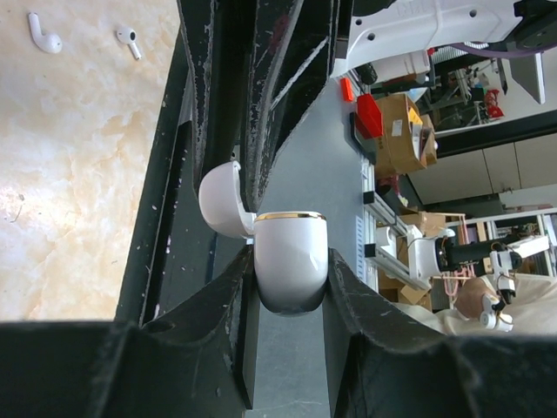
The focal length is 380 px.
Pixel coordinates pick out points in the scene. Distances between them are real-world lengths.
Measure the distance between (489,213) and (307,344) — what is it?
14.600ft

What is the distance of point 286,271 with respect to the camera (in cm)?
10.5

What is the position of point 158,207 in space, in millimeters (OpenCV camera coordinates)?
(-118, -1, 375)

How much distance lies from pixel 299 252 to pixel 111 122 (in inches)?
11.69

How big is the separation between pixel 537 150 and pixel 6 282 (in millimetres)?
4917

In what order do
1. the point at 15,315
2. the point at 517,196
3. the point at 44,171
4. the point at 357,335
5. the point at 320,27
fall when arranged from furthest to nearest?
the point at 517,196 → the point at 44,171 → the point at 15,315 → the point at 320,27 → the point at 357,335

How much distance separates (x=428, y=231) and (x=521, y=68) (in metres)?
1.869

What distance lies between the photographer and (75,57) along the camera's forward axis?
1.054 ft

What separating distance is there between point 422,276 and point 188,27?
3.284 feet

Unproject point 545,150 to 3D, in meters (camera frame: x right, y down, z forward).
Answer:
(2.944, -0.647, 4.017)

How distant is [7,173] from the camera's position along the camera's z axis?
10.40 inches

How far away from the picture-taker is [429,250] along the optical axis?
998mm

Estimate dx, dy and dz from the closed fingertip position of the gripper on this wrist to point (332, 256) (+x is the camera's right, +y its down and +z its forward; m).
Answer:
(0.014, -0.003, -0.019)

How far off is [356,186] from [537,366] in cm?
81.6

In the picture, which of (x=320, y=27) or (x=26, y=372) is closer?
(x=26, y=372)

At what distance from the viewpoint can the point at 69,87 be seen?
1.026 ft

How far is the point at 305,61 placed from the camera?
0.152 meters

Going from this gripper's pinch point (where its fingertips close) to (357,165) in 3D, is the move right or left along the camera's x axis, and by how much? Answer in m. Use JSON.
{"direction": "right", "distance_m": 0.176}

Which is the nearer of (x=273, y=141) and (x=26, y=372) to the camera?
(x=26, y=372)

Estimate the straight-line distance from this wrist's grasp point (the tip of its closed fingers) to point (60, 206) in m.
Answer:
0.224

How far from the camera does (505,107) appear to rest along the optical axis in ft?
15.089

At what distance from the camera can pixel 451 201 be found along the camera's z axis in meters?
4.627

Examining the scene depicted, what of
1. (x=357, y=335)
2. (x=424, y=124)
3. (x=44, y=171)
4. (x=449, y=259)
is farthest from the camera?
(x=424, y=124)

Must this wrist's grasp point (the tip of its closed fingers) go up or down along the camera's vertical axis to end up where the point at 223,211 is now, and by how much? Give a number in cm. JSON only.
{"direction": "up", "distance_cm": 1.9}

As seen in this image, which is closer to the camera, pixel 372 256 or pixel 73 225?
pixel 73 225

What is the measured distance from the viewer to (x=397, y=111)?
3.063 meters

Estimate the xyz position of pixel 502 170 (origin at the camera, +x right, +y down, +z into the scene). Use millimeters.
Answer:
(2596, -447, 4243)
